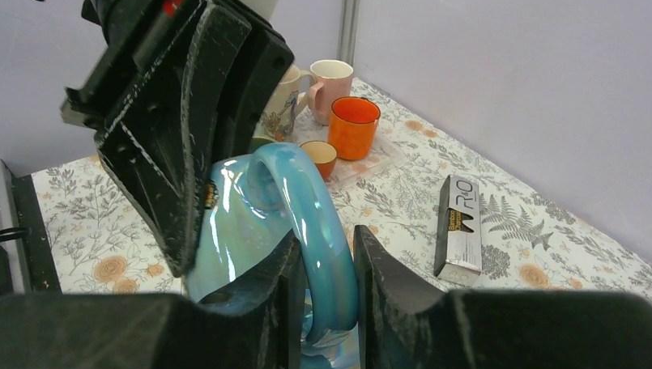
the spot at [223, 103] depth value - 17.8 cm
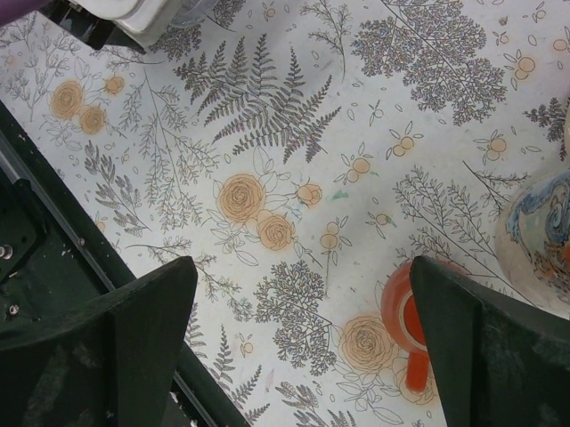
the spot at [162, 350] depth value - 11.7 cm
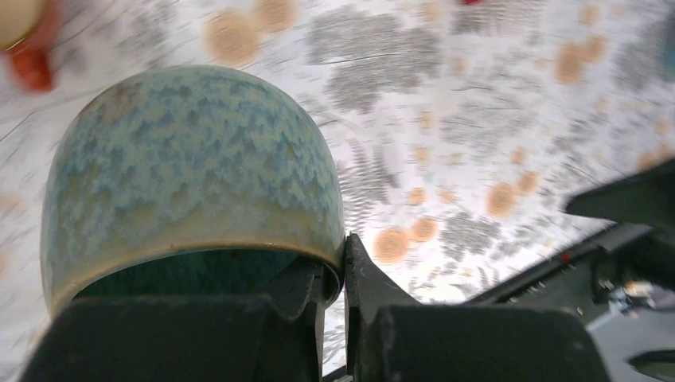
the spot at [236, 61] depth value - 26.4 cm
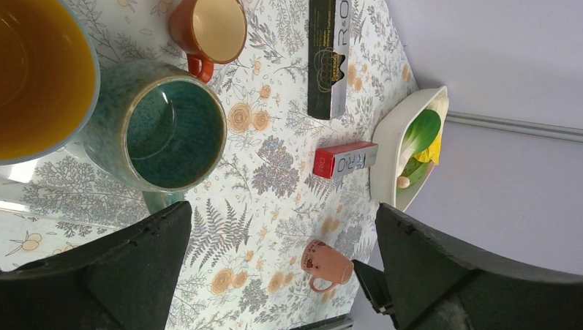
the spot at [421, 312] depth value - 9.6 cm
